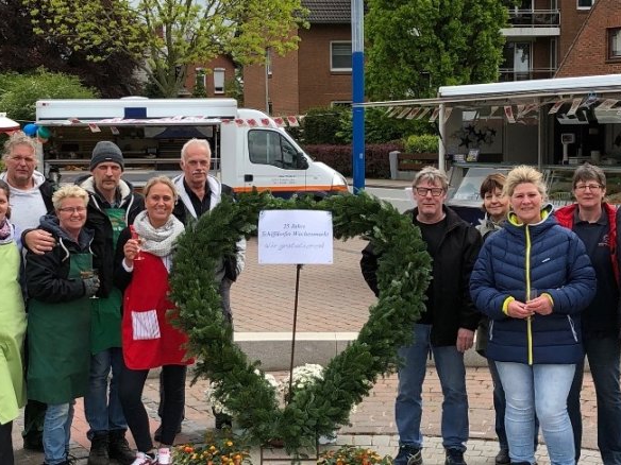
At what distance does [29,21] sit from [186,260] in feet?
113

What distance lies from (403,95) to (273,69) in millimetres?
11843

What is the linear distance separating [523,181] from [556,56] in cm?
4408

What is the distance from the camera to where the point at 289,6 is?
3142cm

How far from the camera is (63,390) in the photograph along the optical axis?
221 inches

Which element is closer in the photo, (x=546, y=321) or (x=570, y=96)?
(x=546, y=321)

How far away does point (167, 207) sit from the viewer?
18.6 ft

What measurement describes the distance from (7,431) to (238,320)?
16.1ft

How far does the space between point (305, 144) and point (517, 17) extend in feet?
38.0

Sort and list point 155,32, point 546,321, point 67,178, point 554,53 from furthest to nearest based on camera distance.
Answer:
point 554,53
point 155,32
point 67,178
point 546,321

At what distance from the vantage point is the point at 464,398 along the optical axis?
5.83 metres

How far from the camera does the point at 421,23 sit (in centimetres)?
3799

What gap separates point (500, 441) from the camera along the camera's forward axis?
615 cm

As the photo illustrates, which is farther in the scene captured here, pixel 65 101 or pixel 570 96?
pixel 65 101

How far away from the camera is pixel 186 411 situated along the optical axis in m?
7.27

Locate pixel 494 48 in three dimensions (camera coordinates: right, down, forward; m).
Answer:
(6.96, -6.97, 39.42)

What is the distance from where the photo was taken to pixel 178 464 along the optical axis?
218 inches

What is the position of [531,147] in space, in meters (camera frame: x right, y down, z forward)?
(3.26, -1.27, 15.46)

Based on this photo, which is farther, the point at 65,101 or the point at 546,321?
the point at 65,101

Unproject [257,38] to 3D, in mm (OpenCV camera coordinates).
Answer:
(-1602, -5902, 31528)

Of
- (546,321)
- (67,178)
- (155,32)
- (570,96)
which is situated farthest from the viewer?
(155,32)

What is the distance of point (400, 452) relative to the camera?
593 cm

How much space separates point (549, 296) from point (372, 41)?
36.8m
